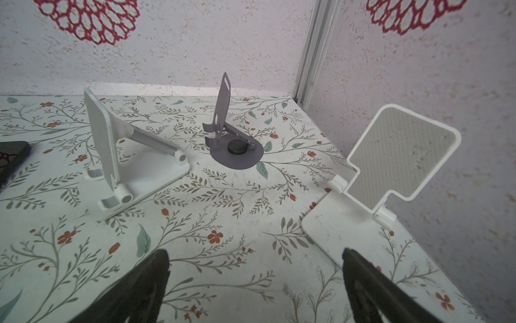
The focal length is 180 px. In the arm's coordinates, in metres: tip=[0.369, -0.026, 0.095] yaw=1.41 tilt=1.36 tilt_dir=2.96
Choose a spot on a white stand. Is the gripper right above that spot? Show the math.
White stand: pixel (148, 171)
Where the gripper would land: (245, 309)
Error right in the picture ≈ -0.128 m
Error up in the picture ≈ 0.124 m
Picture right, in the arm's axes = (cos(yaw), sin(yaw)) = (cos(1.41), sin(1.41)) = (0.160, 0.987)
Picture up, in the arm's axes = (-sin(yaw), cos(yaw)) = (-0.987, 0.160)
Move = error right · picture right + error up · picture up = -0.128 · (0.160, 0.987) + 0.124 · (-0.987, 0.160) = (-0.143, -0.106) m
Target = tip + move = (0.369, -0.026) + (-0.143, -0.106) = (0.226, -0.132) m
Length of the move = √((-0.143)² + (-0.106)²) = 0.178 m
Lined up (within 0.02 m)? 0.178 ≥ 0.02, so no
